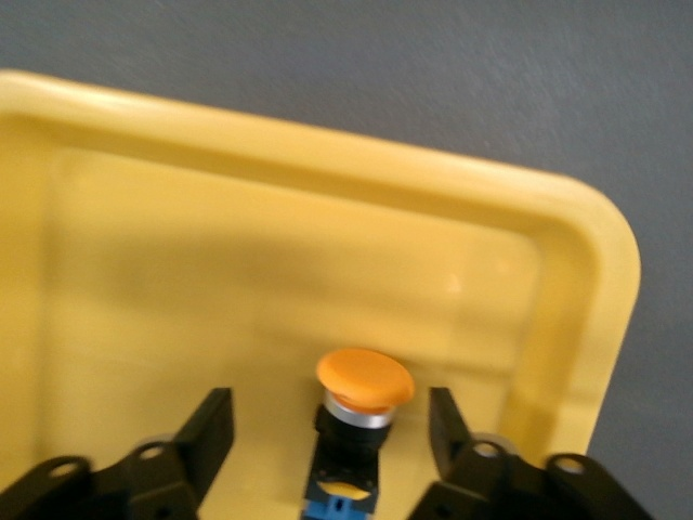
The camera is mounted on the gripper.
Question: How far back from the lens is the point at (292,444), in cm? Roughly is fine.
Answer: Approximately 20 cm.

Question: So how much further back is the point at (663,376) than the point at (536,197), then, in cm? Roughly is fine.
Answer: Approximately 3 cm.

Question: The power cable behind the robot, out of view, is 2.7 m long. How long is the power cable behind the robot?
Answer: The power cable is 2.7 m long.

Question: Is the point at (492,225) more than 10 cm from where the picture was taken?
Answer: Yes.

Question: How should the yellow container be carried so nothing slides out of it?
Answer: Keep it level.

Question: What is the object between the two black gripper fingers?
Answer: It looks like a push button with a rounded orange cap.

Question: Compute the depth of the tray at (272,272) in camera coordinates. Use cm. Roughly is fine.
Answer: Approximately 18 cm.

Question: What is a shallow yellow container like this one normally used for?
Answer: It is normally used for holding and carrying small items.

